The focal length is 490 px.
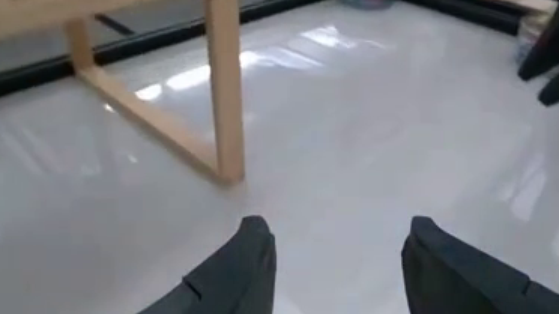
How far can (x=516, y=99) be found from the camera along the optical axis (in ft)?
1.604

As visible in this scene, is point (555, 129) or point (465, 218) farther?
point (555, 129)

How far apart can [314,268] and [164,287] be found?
9.4 centimetres

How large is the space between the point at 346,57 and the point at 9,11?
40.8cm

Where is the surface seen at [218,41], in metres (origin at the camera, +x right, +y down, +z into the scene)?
(-0.038, -0.073, 0.309)

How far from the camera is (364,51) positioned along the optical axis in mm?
580

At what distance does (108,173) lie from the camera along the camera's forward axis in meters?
0.389

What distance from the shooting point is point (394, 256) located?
0.318 m

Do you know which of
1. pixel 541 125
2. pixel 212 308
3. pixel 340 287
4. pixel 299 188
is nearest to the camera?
pixel 212 308

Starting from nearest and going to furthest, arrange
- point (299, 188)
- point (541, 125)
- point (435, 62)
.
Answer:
point (299, 188) → point (541, 125) → point (435, 62)

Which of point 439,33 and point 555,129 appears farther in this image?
point 439,33

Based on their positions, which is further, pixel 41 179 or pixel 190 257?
pixel 41 179

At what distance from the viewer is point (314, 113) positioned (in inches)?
18.23

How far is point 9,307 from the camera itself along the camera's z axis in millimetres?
286

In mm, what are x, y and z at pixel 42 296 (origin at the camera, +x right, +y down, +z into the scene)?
(-141, 83, 292)

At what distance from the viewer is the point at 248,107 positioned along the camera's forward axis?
0.471 m

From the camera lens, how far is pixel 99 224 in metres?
0.342

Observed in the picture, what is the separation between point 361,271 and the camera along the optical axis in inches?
12.15

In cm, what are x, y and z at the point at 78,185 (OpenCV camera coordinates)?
(-15.4, 2.2, 37.7)

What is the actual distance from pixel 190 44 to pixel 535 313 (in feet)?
1.886

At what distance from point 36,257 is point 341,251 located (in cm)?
19.9

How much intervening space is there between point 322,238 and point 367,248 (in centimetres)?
3.1
